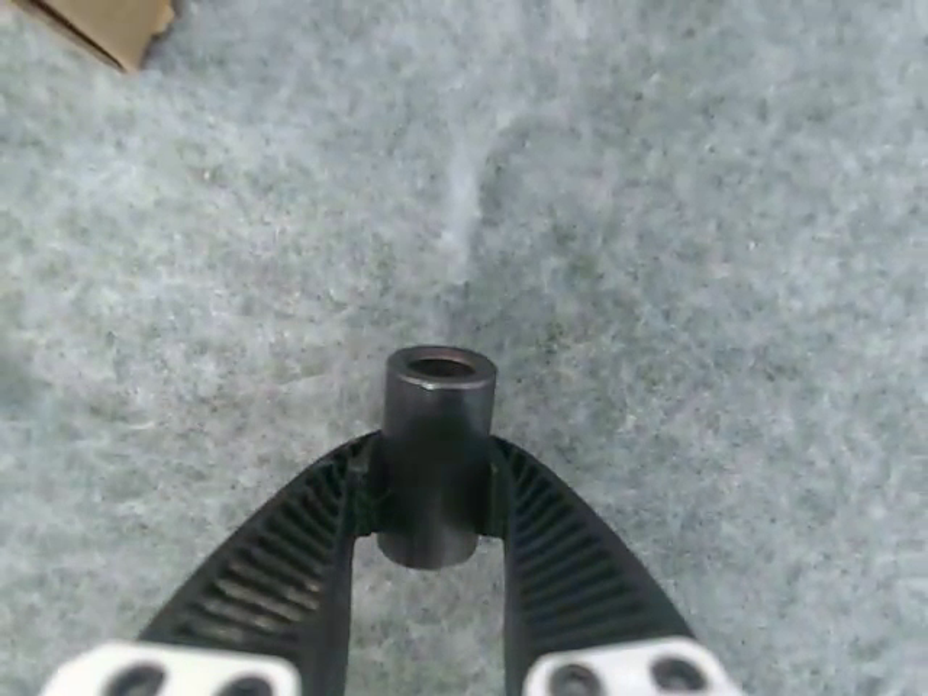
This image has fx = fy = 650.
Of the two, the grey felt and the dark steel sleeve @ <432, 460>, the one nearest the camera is the dark steel sleeve.
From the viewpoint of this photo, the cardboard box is 0.119 metres away.
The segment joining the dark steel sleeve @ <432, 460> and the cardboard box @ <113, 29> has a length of 0.096 metres.
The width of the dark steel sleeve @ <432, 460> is 0.020 metres.
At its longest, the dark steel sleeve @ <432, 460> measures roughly 0.041 metres.
